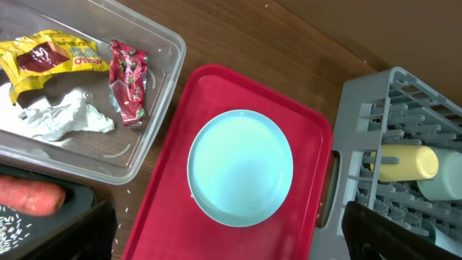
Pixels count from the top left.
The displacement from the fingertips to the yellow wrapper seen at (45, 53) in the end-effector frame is 21.3cm left, 3.4cm up and 20.8cm forward.
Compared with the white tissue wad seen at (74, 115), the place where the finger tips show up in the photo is lower.
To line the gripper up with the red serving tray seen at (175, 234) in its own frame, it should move 8.1cm left and 21.7cm down.
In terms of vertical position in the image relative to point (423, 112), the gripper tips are further down.
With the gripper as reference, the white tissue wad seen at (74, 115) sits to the left.
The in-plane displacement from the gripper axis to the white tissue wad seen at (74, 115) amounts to 20.2cm left and 4.3cm down.
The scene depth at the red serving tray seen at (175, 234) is 34.4cm.
